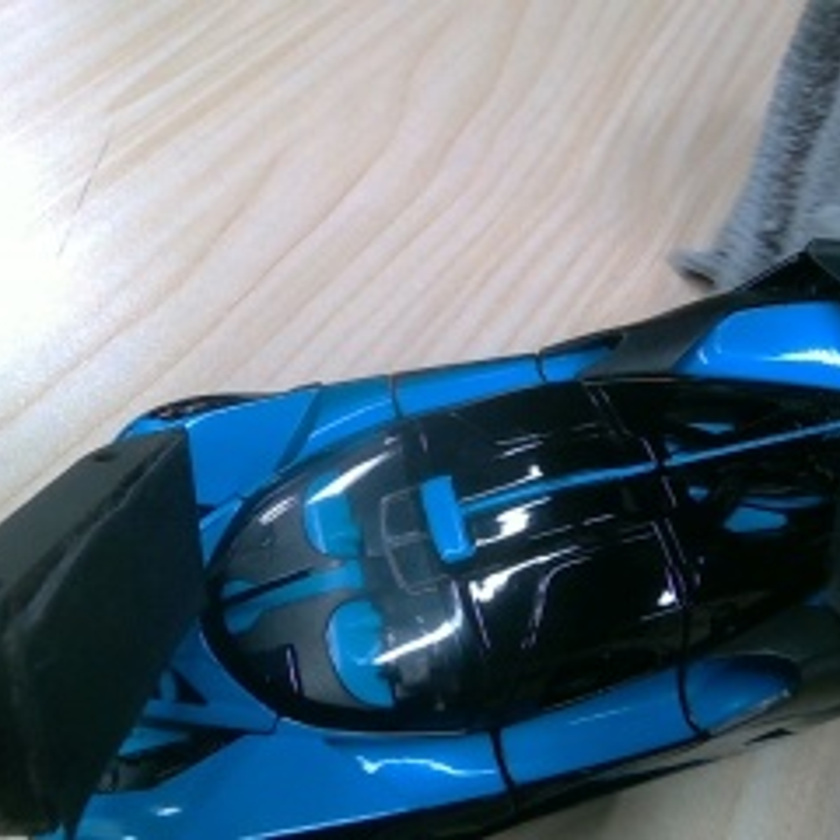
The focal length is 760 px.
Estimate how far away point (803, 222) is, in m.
0.143
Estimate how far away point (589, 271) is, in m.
0.169
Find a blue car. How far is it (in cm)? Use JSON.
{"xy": [519, 621], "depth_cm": 9.1}
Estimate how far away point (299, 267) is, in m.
0.164
